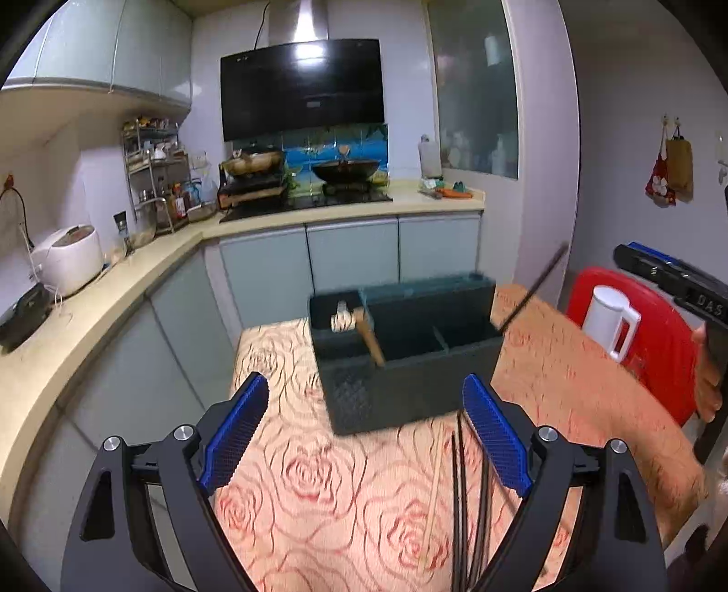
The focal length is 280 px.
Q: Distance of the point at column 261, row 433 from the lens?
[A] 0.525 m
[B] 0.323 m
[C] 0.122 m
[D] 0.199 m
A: B
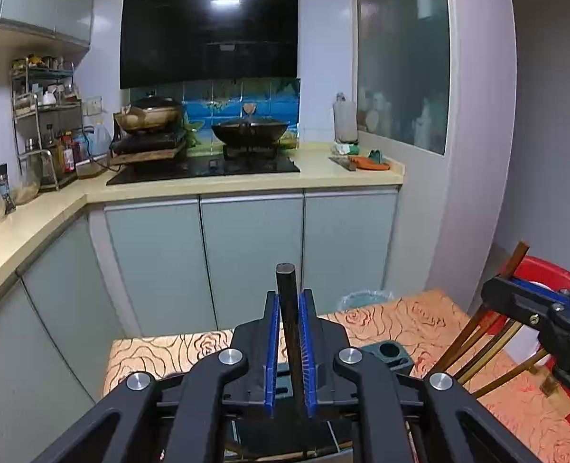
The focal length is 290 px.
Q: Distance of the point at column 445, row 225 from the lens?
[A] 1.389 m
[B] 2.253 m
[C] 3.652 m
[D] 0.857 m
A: D
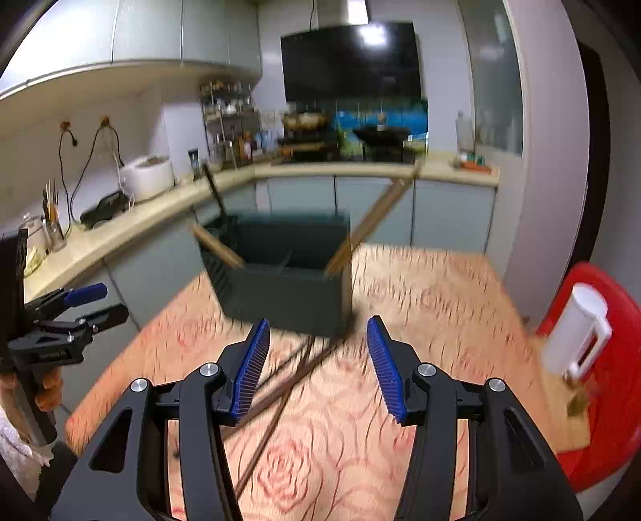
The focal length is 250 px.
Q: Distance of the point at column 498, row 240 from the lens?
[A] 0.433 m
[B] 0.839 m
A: B
